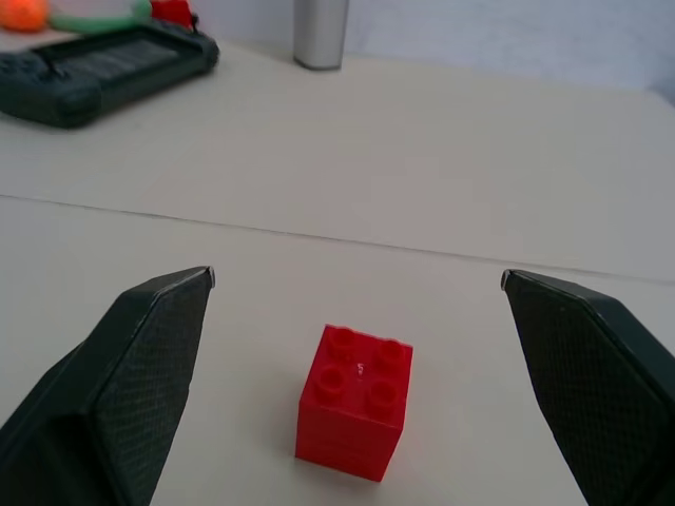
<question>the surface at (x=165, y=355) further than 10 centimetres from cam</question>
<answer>No.</answer>
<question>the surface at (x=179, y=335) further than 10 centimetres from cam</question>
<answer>No.</answer>
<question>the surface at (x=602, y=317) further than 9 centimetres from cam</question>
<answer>No.</answer>
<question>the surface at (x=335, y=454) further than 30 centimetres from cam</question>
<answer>No.</answer>
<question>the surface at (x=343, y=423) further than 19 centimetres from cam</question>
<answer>No.</answer>
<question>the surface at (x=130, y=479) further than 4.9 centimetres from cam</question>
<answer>Yes.</answer>
